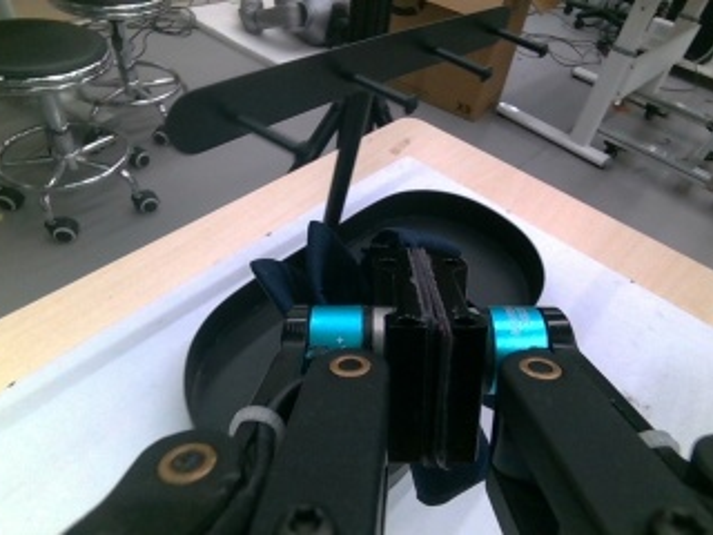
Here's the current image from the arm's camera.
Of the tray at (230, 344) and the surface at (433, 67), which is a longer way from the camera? The surface at (433, 67) is more distant.
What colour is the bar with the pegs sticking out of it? Black
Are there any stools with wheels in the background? Yes, there are wheeled stools at the upper left.
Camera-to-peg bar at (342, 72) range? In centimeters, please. Roughly 22.1 cm from the viewpoint.
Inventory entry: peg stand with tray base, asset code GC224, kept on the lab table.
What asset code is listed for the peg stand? The asset code listed is GC224.
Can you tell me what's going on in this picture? A robot gripper with closed jaws holds some dark fabric over a rack with a peg bar and a tray-like base on a table, with stools and other furniture in the room behind.
